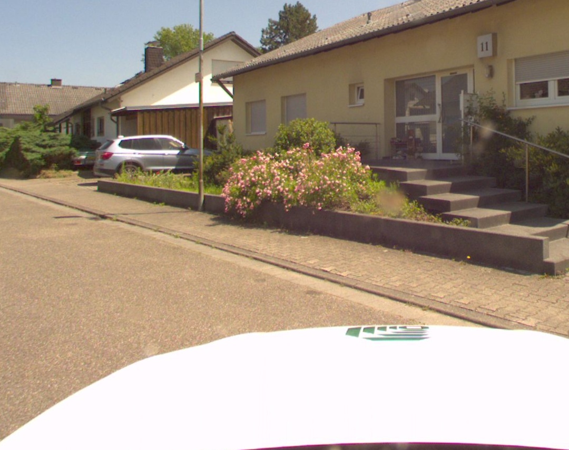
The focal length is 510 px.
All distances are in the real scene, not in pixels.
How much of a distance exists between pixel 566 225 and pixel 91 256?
20.6 ft

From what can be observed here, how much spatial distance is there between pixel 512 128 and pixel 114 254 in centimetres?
707

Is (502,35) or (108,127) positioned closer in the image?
(502,35)

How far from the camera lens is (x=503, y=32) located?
901 centimetres

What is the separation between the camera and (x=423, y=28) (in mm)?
10934

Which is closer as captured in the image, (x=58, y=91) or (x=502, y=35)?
(x=502, y=35)

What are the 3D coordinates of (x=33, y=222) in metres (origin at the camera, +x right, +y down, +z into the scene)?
(-4.58, -0.16, 10.80)

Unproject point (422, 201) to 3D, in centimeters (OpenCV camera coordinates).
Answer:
(210, -33, 752)

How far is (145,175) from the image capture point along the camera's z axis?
16.8 meters

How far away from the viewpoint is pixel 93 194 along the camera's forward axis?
16.1 meters

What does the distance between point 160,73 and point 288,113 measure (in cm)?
1033

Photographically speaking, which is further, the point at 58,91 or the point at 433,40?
the point at 58,91

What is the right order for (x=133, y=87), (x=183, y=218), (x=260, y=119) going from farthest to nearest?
1. (x=133, y=87)
2. (x=260, y=119)
3. (x=183, y=218)

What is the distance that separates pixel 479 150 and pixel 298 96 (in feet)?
27.0

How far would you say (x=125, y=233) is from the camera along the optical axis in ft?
30.0

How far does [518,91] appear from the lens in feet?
30.1

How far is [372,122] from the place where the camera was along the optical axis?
1285cm

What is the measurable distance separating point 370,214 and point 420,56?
543 centimetres

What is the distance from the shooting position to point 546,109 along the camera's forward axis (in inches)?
334

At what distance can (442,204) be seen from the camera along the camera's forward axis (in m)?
7.14

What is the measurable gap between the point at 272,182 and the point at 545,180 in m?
4.67

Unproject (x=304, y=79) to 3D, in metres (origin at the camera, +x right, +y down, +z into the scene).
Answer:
(0.65, -4.47, 15.68)

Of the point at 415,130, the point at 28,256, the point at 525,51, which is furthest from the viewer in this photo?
the point at 415,130
